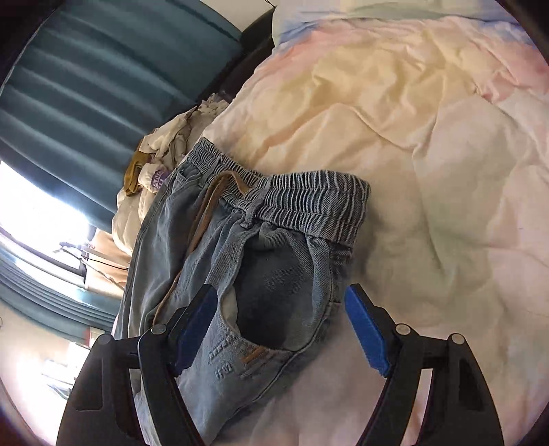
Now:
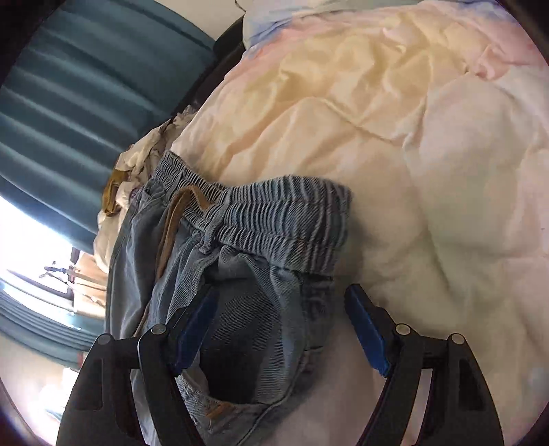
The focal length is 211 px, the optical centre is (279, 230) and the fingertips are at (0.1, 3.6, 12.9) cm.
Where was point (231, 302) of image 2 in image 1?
[268, 266]
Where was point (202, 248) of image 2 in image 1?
[243, 223]
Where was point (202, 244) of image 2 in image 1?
[243, 220]
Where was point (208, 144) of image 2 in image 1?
[243, 135]
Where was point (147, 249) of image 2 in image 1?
[181, 225]
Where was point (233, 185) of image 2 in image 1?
[271, 173]
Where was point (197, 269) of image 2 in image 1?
[239, 239]
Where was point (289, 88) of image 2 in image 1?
[322, 94]
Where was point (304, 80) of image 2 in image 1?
[335, 87]
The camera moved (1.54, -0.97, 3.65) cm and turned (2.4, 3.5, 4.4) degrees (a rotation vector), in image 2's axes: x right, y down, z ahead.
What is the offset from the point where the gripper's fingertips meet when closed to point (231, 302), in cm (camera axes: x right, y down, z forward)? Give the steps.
Same point in image 1: (268, 266)
Lens distortion: too large to triangulate
Depth ≈ 12.9 cm
Right of the camera ≈ -3.1 cm
Down from the camera ≈ 4.7 cm
Offset = (right, down, depth) − fingertips = (-3.1, 4.7, 12.9) − (0.1, 3.6, 12.9) = (-3.2, 1.1, 0.0) cm
Would closing now pinch that exact spot? maybe
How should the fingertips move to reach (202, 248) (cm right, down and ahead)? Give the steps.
Same point in image 1: (243, 223)
Lens distortion: too large to triangulate
Depth ≈ 15.4 cm
Right of the camera ≈ -5.9 cm
Down from the camera ≈ 1.3 cm
Offset = (right, down, depth) − fingertips = (-5.9, 1.3, 15.4) − (0.1, 3.6, 12.9) = (-6.0, -2.3, 2.5) cm
Would closing now pinch that exact spot? no
